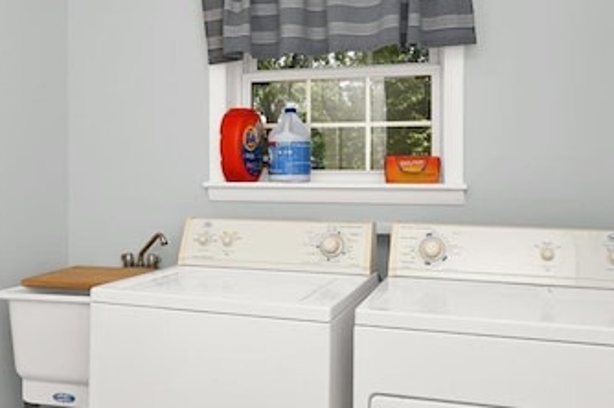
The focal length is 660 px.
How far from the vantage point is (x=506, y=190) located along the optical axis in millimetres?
2301

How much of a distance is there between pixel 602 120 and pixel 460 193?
1.69 feet

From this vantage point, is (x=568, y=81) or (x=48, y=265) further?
(x=48, y=265)

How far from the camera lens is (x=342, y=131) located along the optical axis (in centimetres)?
261

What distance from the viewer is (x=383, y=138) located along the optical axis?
101 inches

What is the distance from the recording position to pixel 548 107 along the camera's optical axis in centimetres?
225

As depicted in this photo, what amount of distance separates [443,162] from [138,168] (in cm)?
122

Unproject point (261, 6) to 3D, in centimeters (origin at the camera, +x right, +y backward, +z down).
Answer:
(-17, -244, -74)

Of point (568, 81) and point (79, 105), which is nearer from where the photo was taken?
point (568, 81)

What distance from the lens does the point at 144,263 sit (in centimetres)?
260

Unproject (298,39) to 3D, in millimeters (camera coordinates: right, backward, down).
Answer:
(-33, -2417, -612)

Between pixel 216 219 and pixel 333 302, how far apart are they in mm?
830

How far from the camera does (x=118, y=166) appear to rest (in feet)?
8.84

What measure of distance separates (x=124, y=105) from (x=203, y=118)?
1.18 ft

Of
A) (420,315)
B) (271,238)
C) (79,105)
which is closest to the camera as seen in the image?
(420,315)

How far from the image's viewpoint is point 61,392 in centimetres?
220

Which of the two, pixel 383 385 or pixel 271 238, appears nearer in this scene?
pixel 383 385

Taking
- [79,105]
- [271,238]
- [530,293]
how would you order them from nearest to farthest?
[530,293]
[271,238]
[79,105]

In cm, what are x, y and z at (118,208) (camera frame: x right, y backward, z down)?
(-79, -270, 2)

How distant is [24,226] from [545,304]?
1.87m

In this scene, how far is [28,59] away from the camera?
248cm

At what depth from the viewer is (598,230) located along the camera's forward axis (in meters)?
2.04

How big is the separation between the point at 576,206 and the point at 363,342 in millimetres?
1029
